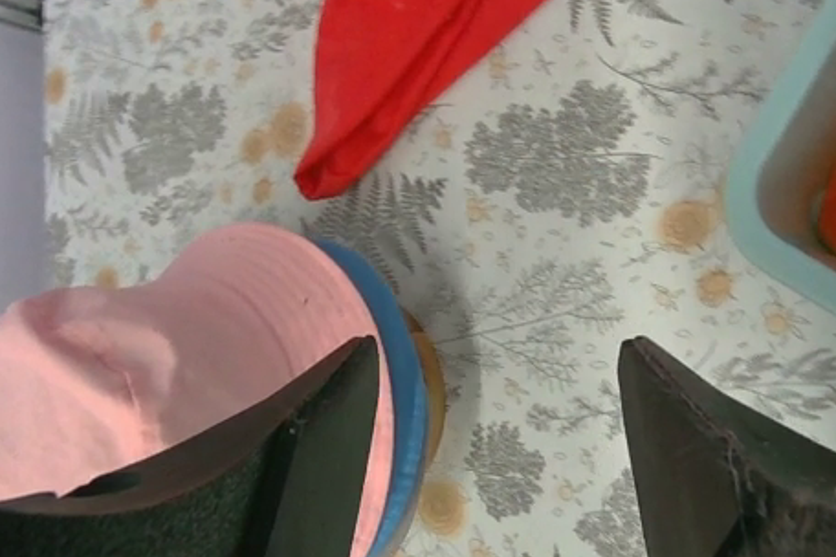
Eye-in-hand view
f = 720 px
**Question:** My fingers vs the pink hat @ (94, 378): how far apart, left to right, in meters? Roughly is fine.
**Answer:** Just about 0.18 m left.

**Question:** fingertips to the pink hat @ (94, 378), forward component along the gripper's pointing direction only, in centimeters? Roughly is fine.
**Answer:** 8 cm from the fingertips.

